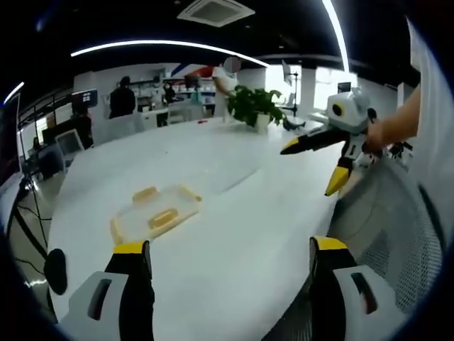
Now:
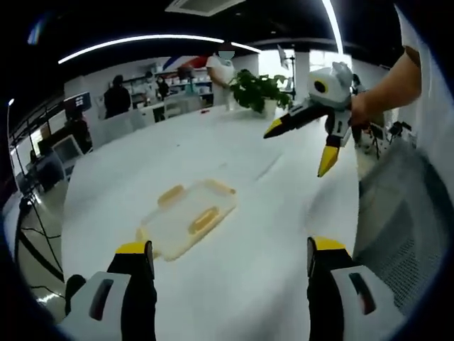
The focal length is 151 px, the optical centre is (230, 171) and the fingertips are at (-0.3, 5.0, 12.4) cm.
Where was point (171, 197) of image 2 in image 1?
[145, 197]
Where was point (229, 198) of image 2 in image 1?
[193, 204]
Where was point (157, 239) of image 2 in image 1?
[127, 230]
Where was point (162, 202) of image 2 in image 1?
[136, 199]
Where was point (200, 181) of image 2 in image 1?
[174, 185]
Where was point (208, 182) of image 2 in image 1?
[179, 188]
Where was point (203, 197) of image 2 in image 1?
[172, 201]
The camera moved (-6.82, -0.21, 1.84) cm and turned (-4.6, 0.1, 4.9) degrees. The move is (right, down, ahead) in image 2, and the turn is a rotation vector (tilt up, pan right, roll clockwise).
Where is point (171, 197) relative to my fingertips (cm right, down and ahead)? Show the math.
In image 1: (145, 197)
Lens distortion: too large to triangulate
Estimated depth ≈ 26.9 cm
Right of the camera ≈ -11.3 cm
Down from the camera ≈ 5.1 cm
Offset = (right, down, depth) − fingertips = (-11.3, 5.1, 26.9) − (-0.3, 5.0, 12.4) = (-11.0, 0.1, 14.5) cm
Between the fingers? no
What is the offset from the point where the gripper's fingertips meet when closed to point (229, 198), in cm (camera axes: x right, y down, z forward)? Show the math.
In image 1: (193, 204)
Lens distortion: small
Corrected for the turn = (193, 204) rotated by (4.6, -0.1, -4.9) degrees = (196, 195)
Parallax in x = 196 − 229 = -33 px
Pixels from centre = 196 − 230 = -34 px
Depth = (focal length × move right − pixels from centre × move ahead) ÷ parallax = (151 × (-6.82) − (-34) × 1.84) ÷ (-33) = (-1029.82 − (-62.56)) ÷ (-33) = -967.26 ÷ (-33) = 29.3 cm
Right of the camera ≈ -0.2 cm
Down from the camera ≈ 5.4 cm
Offset = (right, down, depth) − fingertips = (-0.2, 5.4, 29.3) − (-0.3, 5.0, 12.4) = (0.1, 0.4, 16.9) cm
Between the fingers? no
